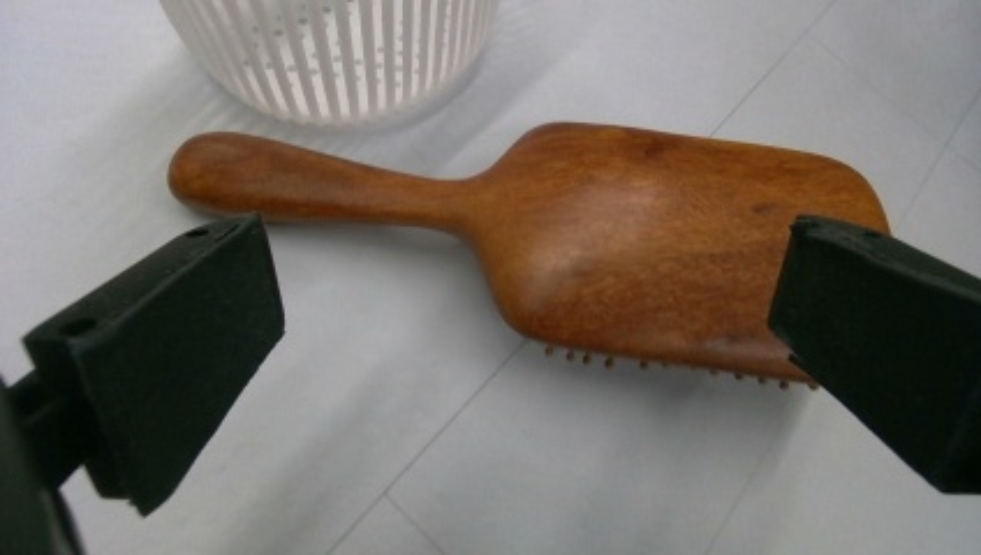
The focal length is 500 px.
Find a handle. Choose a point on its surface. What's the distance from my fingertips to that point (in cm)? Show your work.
Where the fingertips would meet: pixel (512, 256), depth ≈ 10.8 cm
Handle: pixel (239, 174), depth ≈ 16.2 cm
Ahead = object depth - fingertip depth = 16.2 - 10.8 = 5.4 cm
Right of the fingertips ≈ -8.6 cm
Down from the fingertips ≈ -2.9 cm
Total distance = √(ahead² + right² + down²) = √(5.4² + (-8.6)² + (-2.9)²) = 10.6 cm
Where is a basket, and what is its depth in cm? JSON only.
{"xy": [325, 63], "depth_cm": 15.4}
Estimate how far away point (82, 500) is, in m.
0.140
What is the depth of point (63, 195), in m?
0.167
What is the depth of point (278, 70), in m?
0.156
